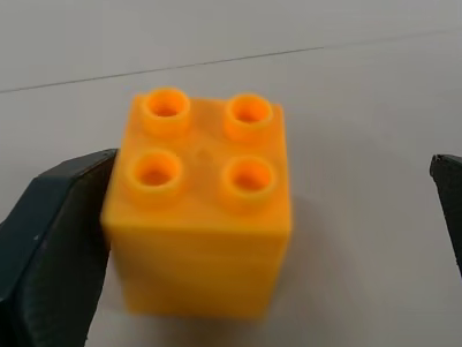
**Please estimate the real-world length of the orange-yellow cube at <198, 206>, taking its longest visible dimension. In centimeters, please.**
~4.8 cm.

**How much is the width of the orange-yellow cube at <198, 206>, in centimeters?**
~3.3 cm.

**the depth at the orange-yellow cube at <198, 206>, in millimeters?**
~81 mm.

